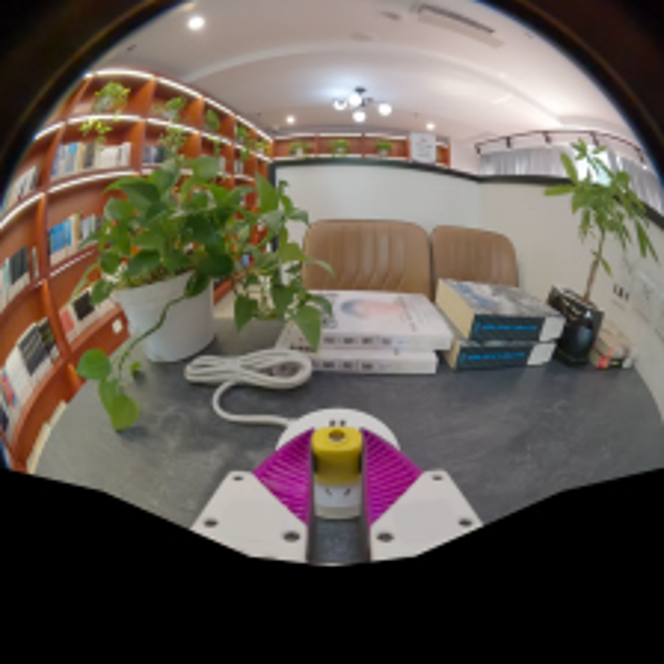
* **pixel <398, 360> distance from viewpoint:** 314 mm.
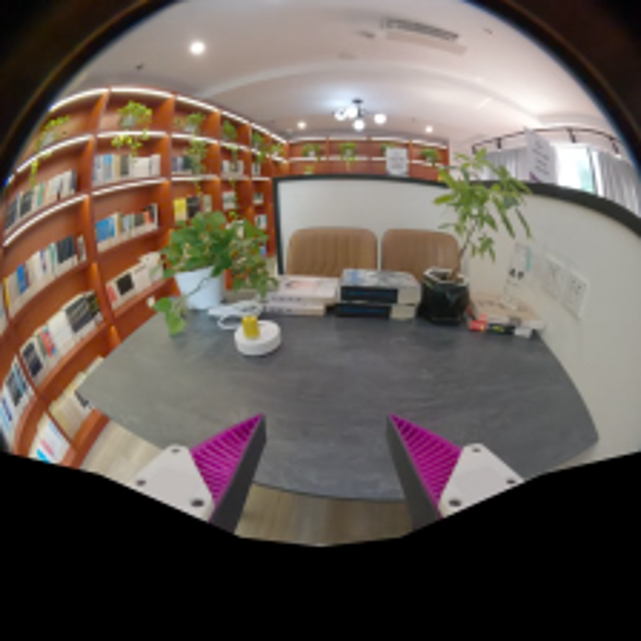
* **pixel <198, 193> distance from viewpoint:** 2042 mm.
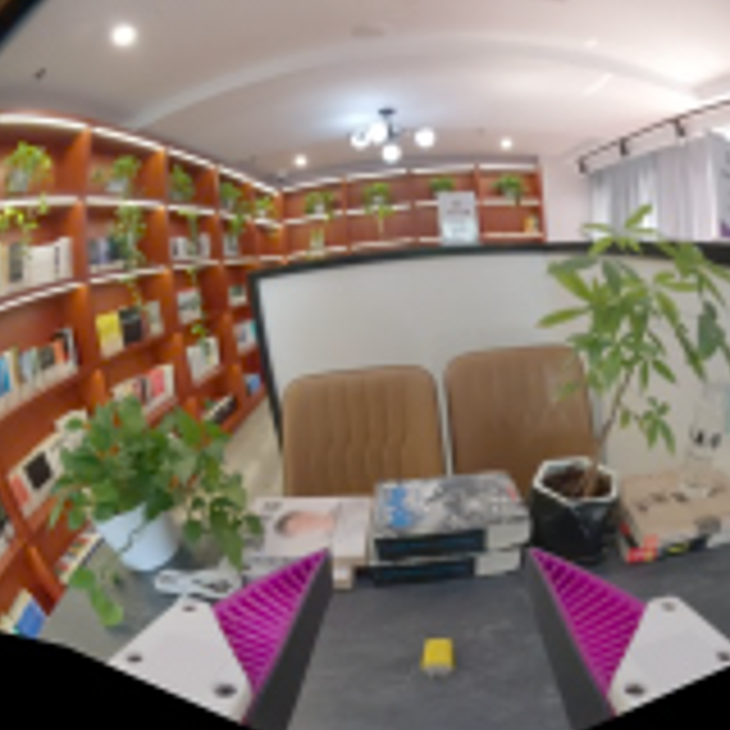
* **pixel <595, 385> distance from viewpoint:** 446 mm.
